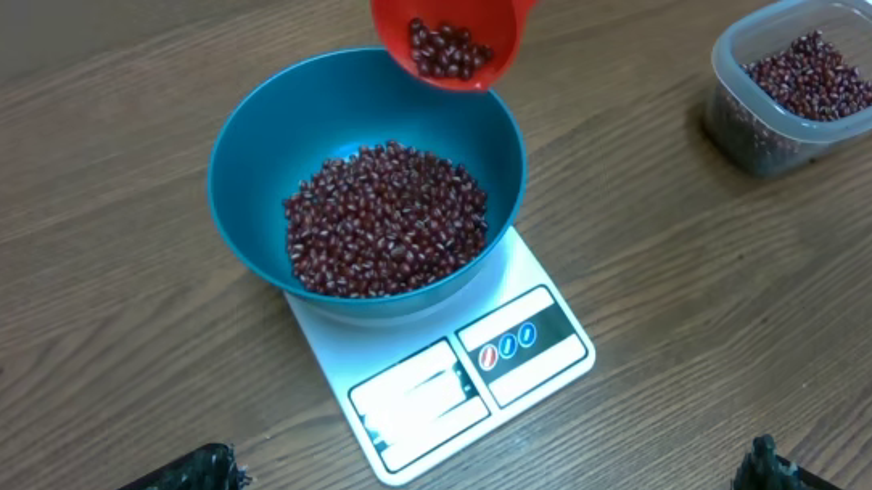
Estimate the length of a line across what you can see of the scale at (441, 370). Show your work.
Physical span: about 15.1 cm
Edge pixels: (335, 395), (550, 279)
Apparent span = sqrt((550 - 335)^2 + (395 - 279)^2) = 244 px
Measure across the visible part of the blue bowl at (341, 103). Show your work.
Physical span: about 16.3 cm
Edge pixels: (222, 129), (500, 236)
Apparent span = sqrt((500 - 222)^2 + (236 - 129)^2) = 298 px
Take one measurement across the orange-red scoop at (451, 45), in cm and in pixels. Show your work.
Physical span: about 5.9 cm
Edge pixels: (385, 45), (518, 45)
Apparent span = 518 - 385 = 133 px
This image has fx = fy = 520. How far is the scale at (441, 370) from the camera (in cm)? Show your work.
Distance = focal length * physical span / apparent span = 520 * 15.1 / 244 = 32.2 cm
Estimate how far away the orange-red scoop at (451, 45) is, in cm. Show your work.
Distance = focal length * physical span / apparent span = 520 * 5.9 / 133 = 23.1 cm
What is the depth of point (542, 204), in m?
0.40
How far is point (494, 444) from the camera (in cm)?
31.9
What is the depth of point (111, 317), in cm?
34.0
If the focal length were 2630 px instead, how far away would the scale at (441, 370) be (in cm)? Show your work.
Distance = focal length * physical span / apparent span = 2630 * 15.1 / 244 = 162.8 cm
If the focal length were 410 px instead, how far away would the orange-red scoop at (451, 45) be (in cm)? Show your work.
Distance = focal length * physical span / apparent span = 410 * 5.9 / 133 = 18.2 cm
